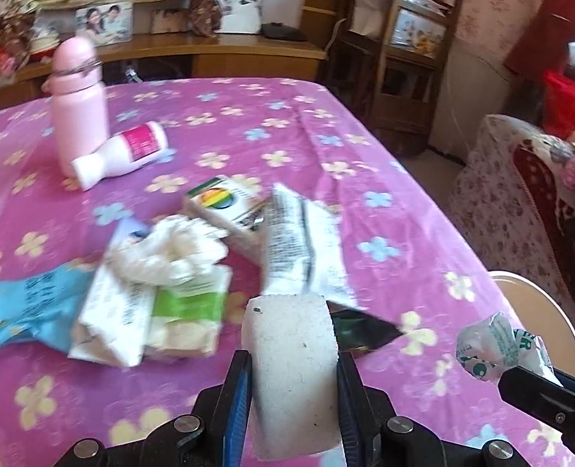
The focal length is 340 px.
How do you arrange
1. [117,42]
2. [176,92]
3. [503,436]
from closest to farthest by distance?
[503,436]
[176,92]
[117,42]

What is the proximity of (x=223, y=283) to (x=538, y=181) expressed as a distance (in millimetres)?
823

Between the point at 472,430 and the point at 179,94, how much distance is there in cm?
67.1

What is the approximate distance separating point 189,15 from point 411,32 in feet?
3.09

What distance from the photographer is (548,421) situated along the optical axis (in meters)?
0.10

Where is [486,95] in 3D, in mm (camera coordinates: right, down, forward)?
(993, -741, 1406)

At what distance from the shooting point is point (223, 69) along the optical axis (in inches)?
50.09

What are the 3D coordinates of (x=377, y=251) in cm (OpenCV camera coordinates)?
(9.1, 1.7, 33.3)

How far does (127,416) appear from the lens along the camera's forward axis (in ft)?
0.58

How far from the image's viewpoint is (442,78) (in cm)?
137.6

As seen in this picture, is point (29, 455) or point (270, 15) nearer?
point (29, 455)

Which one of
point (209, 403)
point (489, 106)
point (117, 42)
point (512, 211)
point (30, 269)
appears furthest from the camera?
point (489, 106)

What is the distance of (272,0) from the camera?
1.39m

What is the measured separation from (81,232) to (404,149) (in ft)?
4.97

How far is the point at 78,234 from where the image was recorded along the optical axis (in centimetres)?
28.7

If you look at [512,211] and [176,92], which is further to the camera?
[512,211]

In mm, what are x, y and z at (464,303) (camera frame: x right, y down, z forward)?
(177, 66, 300)

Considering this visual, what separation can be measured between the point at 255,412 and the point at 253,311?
0.04 meters

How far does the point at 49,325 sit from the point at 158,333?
0.08 meters

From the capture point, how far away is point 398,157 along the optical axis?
60.57 inches

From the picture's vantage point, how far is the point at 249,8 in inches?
53.75

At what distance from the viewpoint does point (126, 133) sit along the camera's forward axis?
34.8cm

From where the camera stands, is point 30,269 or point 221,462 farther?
point 30,269
